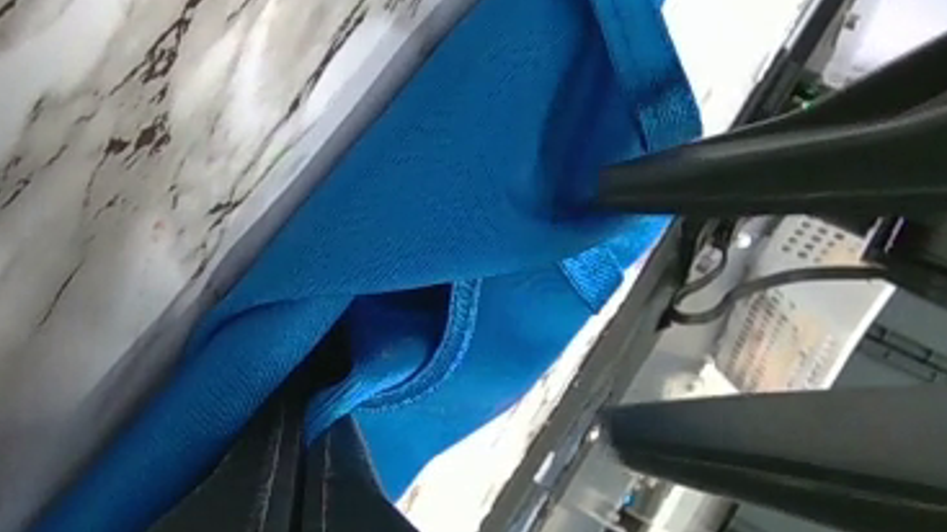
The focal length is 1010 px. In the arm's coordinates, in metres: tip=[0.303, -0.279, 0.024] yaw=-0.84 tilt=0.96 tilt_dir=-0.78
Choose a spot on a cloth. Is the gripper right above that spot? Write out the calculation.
Cloth: pixel (450, 251)
Where the gripper would land: (265, 400)
Offset right in the picture ≈ 0.018 m
Offset up in the picture ≈ 0.027 m
Picture right, in the arm's axes = (cos(yaw), sin(yaw)) = (cos(-0.84), sin(-0.84)) = (0.667, -0.745)
Picture up, in the arm's axes = (-sin(yaw), cos(yaw)) = (0.745, 0.667)
Move = offset right × picture right + offset up × picture up = 0.018 × (0.667, -0.745) + 0.027 × (0.745, 0.667) = (0.032, 0.005) m
Target = tip + move = (0.303, -0.279) + (0.032, 0.005) = (0.335, -0.274) m
Length of the move = √(0.032² + 0.005²) = 0.032 m
Lined up (within 0.02 m)? 0.032 ≥ 0.02, so no
